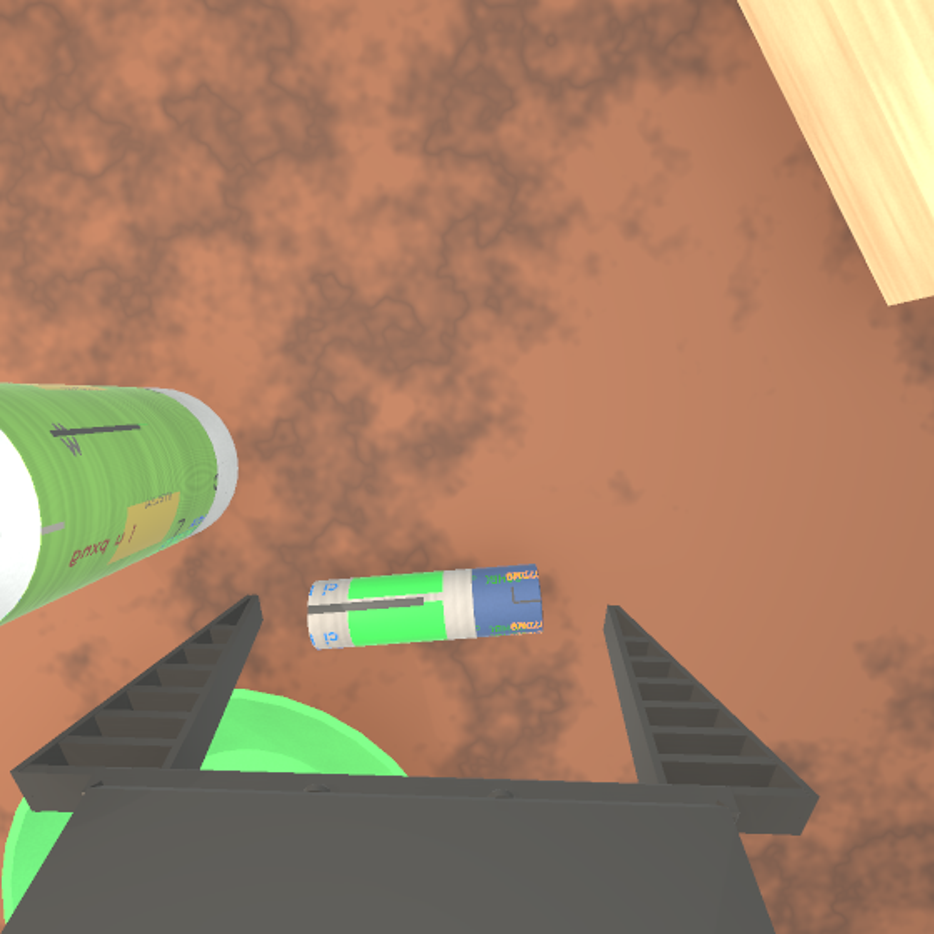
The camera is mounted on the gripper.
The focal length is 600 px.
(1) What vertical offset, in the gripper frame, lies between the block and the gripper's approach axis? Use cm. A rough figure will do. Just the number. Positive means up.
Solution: +12
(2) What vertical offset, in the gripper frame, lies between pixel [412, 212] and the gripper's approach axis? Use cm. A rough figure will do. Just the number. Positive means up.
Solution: +10
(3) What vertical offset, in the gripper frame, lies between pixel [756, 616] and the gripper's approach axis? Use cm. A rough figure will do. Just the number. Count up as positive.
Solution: -2
